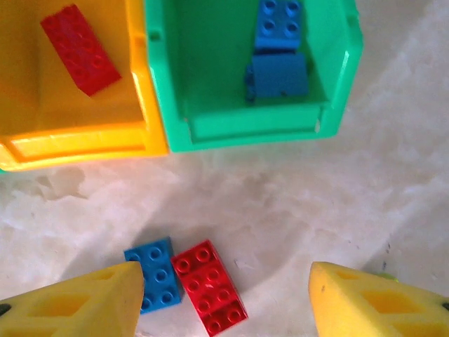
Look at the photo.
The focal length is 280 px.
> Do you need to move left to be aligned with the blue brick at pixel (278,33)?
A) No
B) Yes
A
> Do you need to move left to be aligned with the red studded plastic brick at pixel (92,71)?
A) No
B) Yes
B
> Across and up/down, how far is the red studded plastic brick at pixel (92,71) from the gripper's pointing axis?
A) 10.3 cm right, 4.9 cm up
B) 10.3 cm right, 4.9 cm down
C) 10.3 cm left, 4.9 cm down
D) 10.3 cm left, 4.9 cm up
D
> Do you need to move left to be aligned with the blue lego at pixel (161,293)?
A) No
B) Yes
B
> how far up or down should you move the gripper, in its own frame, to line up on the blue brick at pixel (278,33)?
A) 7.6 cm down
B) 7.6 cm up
B
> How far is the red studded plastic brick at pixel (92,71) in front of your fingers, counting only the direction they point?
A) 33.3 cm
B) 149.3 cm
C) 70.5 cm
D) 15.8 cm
D
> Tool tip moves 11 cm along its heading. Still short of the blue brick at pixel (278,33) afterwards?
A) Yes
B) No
A
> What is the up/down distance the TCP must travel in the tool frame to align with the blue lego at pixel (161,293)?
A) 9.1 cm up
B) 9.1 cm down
B
